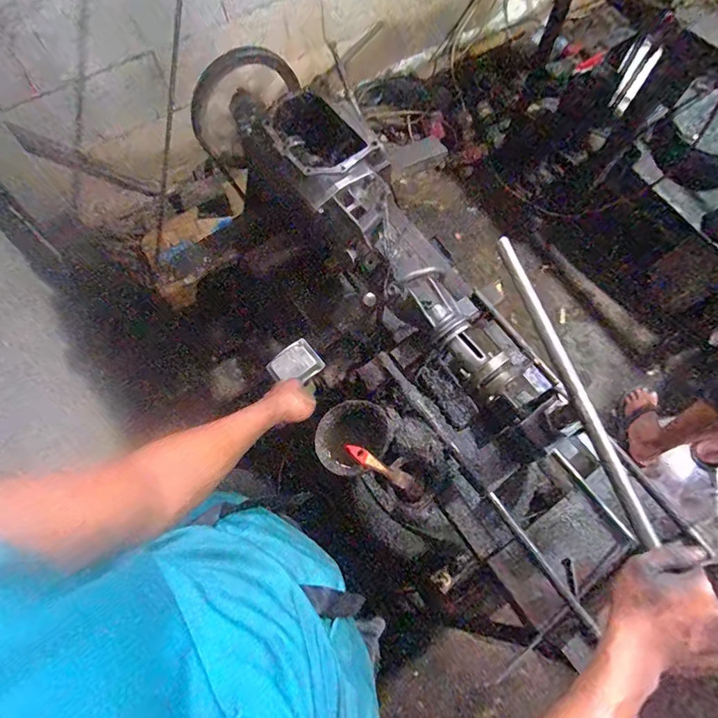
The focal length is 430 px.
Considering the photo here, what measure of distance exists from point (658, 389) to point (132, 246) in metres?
1.884

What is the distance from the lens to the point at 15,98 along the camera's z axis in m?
1.253

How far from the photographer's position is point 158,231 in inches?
62.61

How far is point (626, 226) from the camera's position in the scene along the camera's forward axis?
57.53 inches

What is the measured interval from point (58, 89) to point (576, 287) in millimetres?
1781

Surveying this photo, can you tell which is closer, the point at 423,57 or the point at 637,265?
the point at 637,265

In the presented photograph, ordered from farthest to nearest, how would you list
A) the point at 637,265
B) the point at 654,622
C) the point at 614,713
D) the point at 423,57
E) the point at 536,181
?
the point at 423,57
the point at 536,181
the point at 637,265
the point at 654,622
the point at 614,713

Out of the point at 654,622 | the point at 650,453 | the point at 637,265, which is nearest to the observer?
the point at 654,622

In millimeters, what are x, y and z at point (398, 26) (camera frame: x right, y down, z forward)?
(153, -1280, 1651)

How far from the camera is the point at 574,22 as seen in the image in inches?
72.03

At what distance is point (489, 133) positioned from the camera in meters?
1.704

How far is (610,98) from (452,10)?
2.435ft

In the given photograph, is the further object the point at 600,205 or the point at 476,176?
the point at 476,176

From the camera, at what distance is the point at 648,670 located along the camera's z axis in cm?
37.5

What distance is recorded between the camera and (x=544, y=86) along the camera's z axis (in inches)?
64.17

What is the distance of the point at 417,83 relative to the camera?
1.769 m

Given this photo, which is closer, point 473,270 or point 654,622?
point 654,622

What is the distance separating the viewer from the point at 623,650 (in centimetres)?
37.9

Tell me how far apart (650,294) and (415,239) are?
101.6 cm

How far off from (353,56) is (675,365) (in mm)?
1586

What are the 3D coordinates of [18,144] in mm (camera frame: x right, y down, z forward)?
(-1076, -677, 1357)

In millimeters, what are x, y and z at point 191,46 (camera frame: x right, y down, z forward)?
(-502, -940, 1290)

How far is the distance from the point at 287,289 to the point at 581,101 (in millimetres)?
1396
